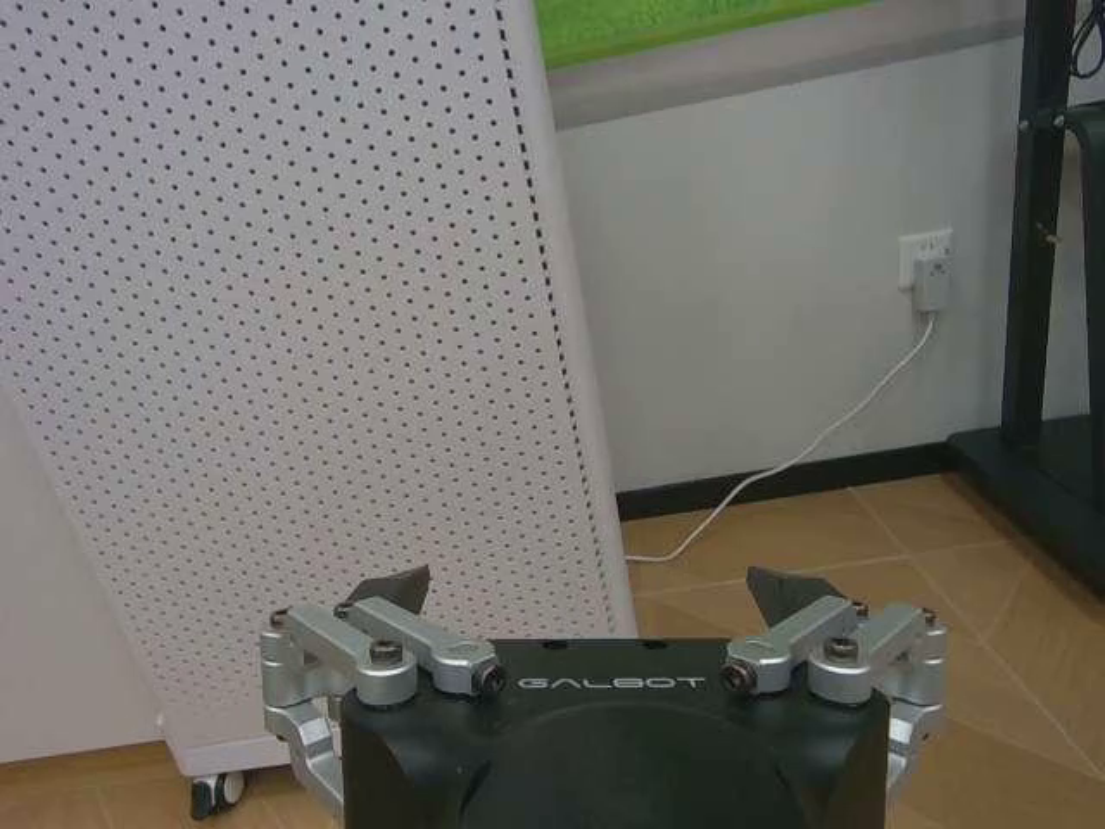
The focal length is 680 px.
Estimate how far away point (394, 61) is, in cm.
51.9
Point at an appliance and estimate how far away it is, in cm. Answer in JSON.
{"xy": [292, 346], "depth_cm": 59.9}
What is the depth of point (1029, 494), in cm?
95.2
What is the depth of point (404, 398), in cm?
61.8
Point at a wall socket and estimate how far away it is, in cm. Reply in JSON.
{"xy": [924, 247], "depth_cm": 106.8}
